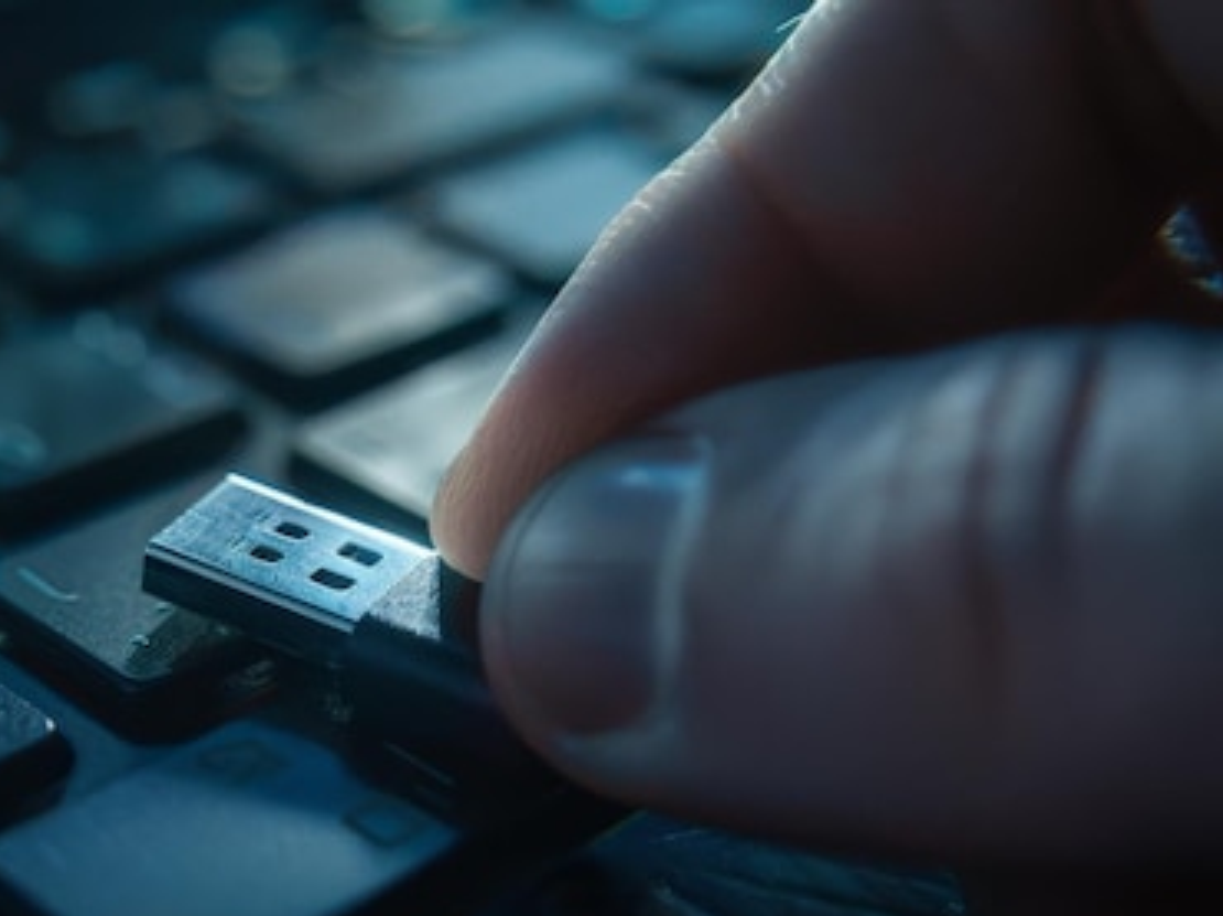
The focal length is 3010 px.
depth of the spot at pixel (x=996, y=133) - 5 inches.
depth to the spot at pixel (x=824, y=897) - 5 inches.
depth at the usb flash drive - 5 inches.
